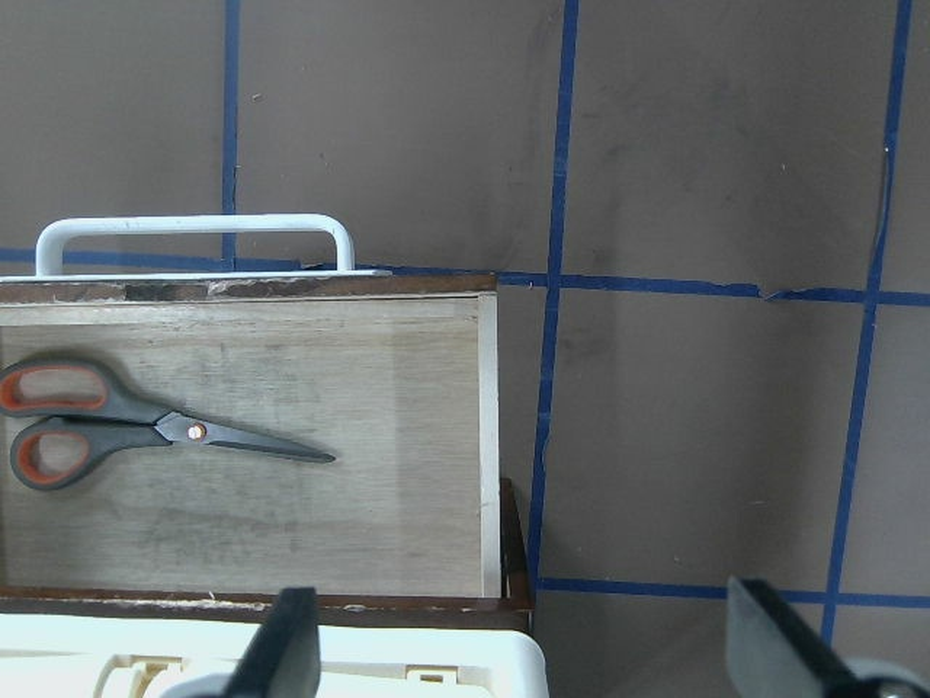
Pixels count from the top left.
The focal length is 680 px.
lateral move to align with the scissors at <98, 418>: 22.8cm left
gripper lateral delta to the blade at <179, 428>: 18.2cm left
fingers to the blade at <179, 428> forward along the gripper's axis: 23.0cm
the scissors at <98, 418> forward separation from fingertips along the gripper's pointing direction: 22.7cm
